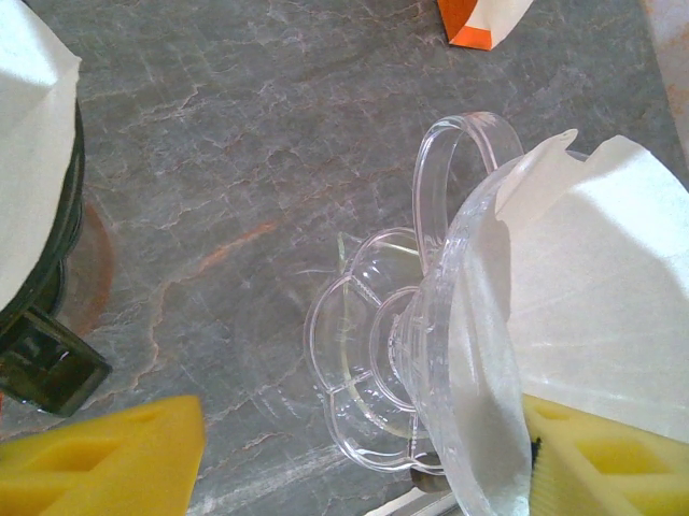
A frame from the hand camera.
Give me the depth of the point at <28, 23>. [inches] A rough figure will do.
3 inches
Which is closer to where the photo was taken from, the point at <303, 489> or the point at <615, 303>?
The point at <615, 303>
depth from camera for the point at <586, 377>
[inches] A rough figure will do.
5 inches
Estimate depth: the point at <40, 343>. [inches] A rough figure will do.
3 inches
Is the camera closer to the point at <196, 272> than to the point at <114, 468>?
Nope
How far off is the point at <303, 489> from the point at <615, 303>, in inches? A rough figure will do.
8 inches
